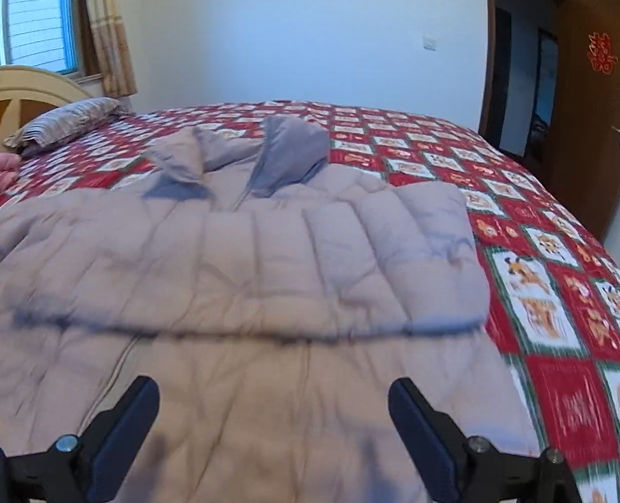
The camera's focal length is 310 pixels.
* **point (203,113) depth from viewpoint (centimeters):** 105.1
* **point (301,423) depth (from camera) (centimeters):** 13.1
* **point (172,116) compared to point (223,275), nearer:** point (223,275)
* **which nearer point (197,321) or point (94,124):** point (197,321)
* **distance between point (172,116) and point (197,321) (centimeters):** 119.5
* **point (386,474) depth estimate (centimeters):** 11.0
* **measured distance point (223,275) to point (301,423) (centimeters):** 12.7
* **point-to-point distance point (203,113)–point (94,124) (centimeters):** 50.9
